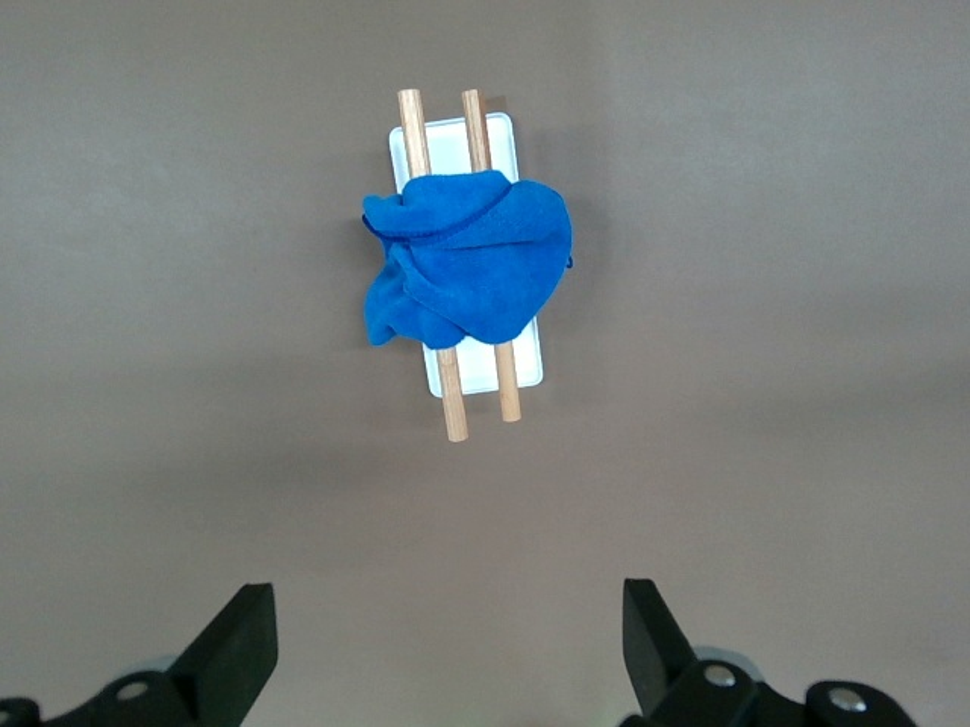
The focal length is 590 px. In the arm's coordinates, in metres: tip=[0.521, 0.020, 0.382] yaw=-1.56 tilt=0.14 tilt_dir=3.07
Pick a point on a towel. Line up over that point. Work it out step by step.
Towel: pixel (476, 243)
Going straight down, the gripper lands at: (482, 346)
Offset right in the picture ≈ 0.000 m
Offset up in the picture ≈ 0.092 m
Picture right, in the arm's axes = (cos(yaw), sin(yaw)) = (cos(-1.56), sin(-1.56)) = (0.011, -1.000)
Picture up, in the arm's axes = (-sin(yaw), cos(yaw)) = (1.000, 0.011)
Move = offset right × picture right + offset up × picture up = 0.000 × (0.011, -1.000) + 0.092 × (1.000, 0.011) = (0.092, 0.001) m
Goal = tip + move = (0.521, 0.020) + (0.092, 0.001) = (0.613, 0.021) m
Length of the move = √(0.092² + 0.001²) = 0.092 m
Lined up to begin with (within 0.02 m)? 0.092 ≥ 0.02, so no
